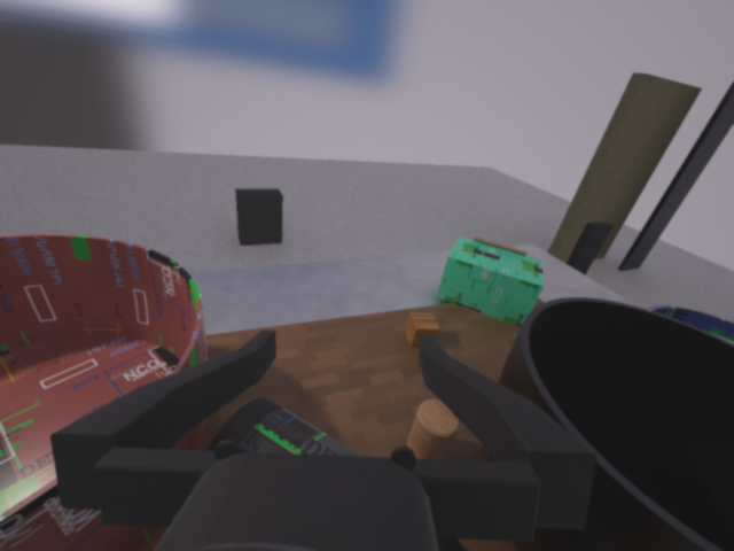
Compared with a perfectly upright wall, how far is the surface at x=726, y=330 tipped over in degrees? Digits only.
7

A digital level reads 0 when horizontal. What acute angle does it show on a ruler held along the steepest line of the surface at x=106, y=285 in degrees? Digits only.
87

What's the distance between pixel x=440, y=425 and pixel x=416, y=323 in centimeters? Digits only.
12.9

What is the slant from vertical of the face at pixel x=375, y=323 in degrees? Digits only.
90

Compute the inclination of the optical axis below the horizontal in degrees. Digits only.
31

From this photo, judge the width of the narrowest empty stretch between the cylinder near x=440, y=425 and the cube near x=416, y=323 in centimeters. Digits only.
9.6

